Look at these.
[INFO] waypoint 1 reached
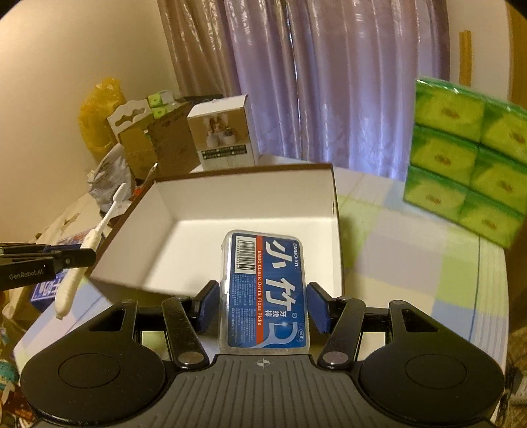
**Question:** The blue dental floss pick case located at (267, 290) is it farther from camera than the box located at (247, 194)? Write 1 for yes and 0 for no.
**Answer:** 0

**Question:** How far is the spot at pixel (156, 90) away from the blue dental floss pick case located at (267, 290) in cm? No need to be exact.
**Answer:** About 204 cm

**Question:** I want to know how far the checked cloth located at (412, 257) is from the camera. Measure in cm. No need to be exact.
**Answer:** About 35 cm

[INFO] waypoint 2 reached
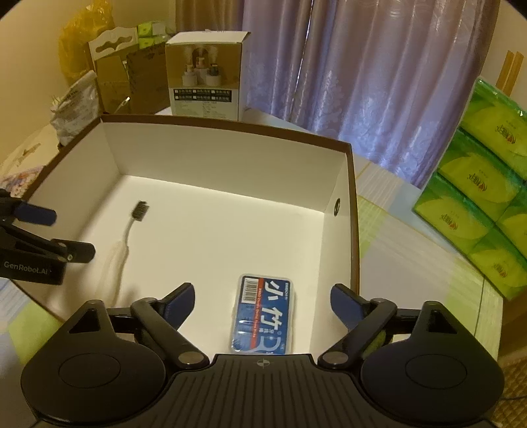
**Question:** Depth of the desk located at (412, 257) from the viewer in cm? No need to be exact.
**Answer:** About 31 cm

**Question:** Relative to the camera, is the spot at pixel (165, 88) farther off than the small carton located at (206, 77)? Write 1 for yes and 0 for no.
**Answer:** 1

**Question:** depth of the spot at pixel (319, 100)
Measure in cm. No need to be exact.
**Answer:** About 119 cm

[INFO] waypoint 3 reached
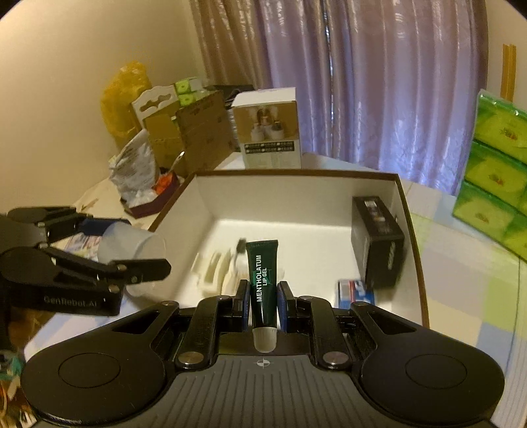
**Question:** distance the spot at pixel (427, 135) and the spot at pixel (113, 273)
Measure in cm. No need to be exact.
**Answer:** About 140 cm

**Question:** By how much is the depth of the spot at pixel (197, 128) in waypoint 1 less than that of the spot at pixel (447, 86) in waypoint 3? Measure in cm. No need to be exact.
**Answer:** 25 cm

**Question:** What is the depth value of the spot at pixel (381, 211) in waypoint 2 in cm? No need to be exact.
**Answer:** About 35 cm

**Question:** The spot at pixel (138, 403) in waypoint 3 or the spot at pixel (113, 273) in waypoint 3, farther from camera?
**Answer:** The spot at pixel (113, 273) in waypoint 3

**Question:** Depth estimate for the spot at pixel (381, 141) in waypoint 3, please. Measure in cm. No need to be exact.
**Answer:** About 127 cm

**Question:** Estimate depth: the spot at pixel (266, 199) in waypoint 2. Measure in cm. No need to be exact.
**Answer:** About 34 cm

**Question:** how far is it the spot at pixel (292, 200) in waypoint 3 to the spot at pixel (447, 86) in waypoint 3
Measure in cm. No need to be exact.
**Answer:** About 110 cm

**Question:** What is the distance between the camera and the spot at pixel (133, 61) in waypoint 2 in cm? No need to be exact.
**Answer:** About 75 cm

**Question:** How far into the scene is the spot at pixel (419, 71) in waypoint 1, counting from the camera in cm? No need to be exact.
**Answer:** About 81 cm

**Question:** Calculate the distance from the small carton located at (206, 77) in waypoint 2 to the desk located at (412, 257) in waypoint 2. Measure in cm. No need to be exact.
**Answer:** About 43 cm

